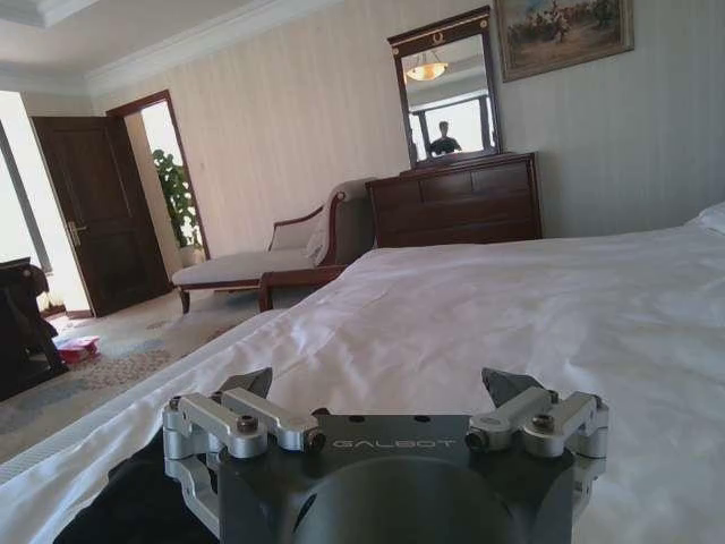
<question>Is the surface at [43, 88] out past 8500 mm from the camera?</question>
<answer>nope</answer>
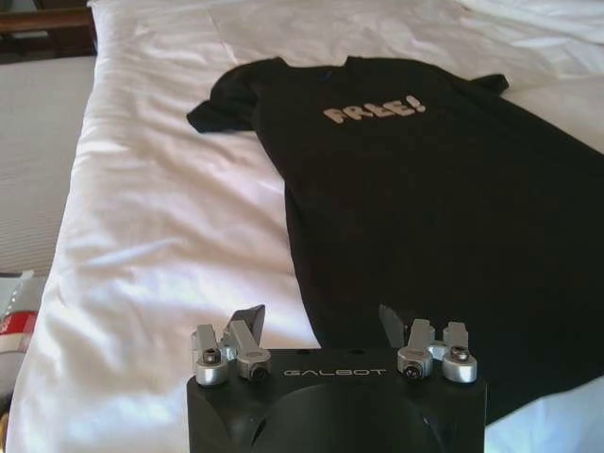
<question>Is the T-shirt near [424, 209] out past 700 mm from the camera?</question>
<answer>nope</answer>
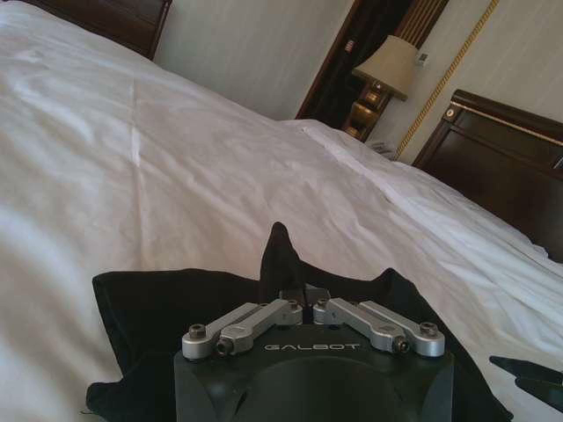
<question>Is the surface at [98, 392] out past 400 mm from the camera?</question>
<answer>nope</answer>
